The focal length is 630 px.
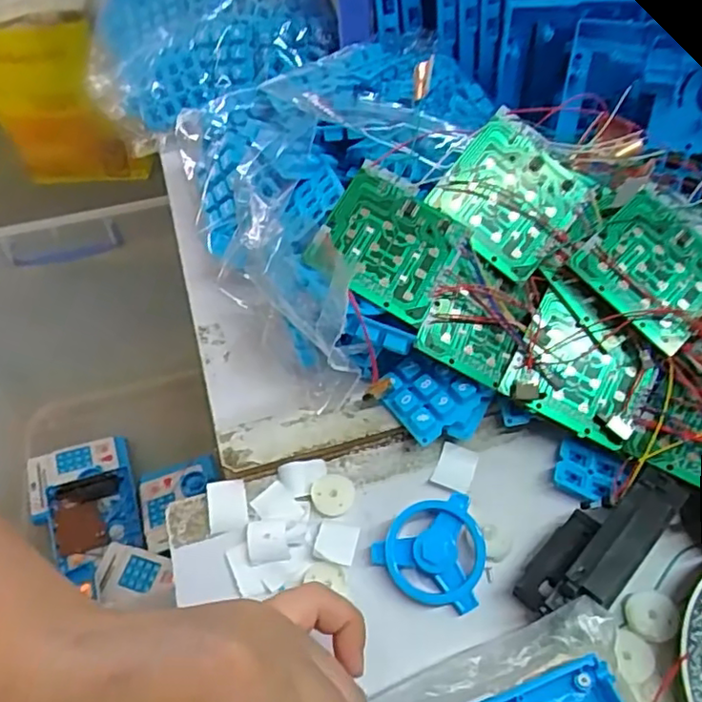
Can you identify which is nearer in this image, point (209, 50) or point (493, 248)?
point (493, 248)

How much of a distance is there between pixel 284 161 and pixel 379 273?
11.8cm

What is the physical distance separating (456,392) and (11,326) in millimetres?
1060

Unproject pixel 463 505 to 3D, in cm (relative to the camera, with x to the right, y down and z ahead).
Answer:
(5.6, 7.6, 31.4)

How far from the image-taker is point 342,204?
0.353 meters

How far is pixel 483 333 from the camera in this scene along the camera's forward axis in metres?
0.347

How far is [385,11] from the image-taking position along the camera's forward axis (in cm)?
49.0

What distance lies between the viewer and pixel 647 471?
31.3cm

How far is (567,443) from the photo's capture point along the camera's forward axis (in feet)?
1.153

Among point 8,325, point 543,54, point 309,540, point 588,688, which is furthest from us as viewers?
point 8,325

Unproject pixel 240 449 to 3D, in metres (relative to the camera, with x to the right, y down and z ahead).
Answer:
(-0.061, 0.055, 0.352)

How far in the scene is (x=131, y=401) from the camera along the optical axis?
1.202 m

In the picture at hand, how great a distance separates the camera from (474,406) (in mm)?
349

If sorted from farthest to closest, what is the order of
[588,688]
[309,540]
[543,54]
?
[543,54] > [309,540] > [588,688]

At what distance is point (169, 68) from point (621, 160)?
35.8 centimetres

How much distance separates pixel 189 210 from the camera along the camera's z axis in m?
0.481

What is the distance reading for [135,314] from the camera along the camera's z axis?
1179 mm

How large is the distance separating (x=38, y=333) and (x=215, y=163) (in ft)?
2.966

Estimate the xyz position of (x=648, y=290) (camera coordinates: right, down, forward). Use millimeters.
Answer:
(159, -32, 339)

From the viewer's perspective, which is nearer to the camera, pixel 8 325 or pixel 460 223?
pixel 460 223

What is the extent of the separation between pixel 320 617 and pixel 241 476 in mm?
116

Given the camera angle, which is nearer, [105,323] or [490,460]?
[490,460]

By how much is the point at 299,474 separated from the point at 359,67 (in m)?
0.277
